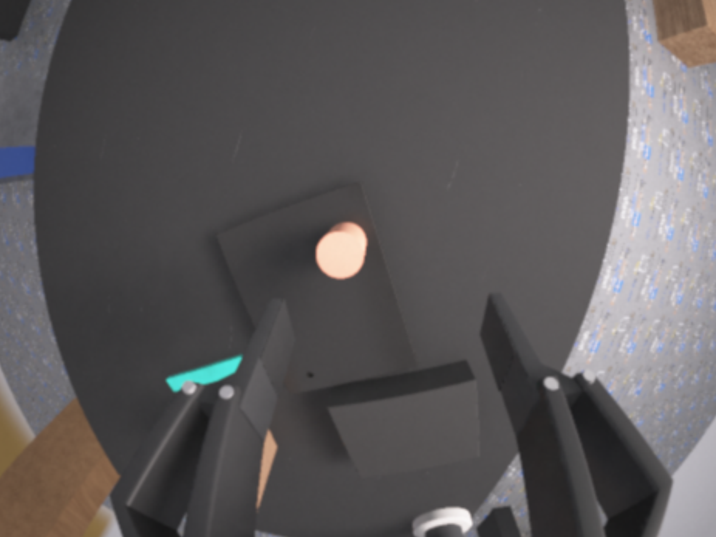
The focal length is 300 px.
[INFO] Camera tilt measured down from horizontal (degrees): 73
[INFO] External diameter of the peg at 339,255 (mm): 28
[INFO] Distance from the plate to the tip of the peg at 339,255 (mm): 38
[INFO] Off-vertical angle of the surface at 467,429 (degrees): 90
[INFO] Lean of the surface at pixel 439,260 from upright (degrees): 90
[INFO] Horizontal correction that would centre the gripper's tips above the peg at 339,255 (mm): 29
